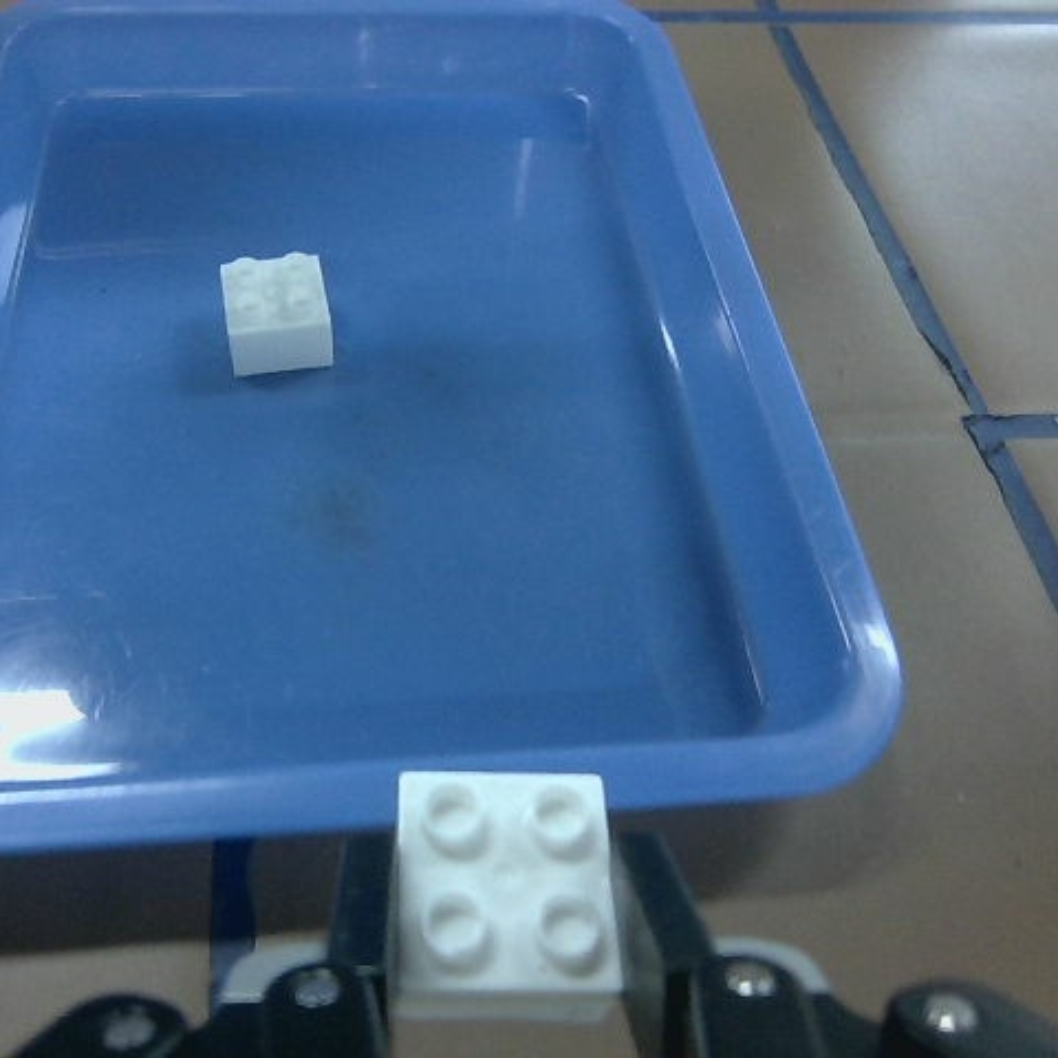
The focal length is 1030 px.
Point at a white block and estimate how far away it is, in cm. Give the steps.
Pixel: (503, 898)
Opposite edges: (506, 1016), (510, 774)
Size in pixels = sqrt((510 - 506)^2 + (1016 - 774)^2) = 242 px
Real size ≈ 3.3 cm
Depth = focal length * real size / size in pixels = 1030 * 3.3 / 242 = 14.0 cm
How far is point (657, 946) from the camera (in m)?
0.127
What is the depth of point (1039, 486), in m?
0.320
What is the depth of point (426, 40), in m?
0.409
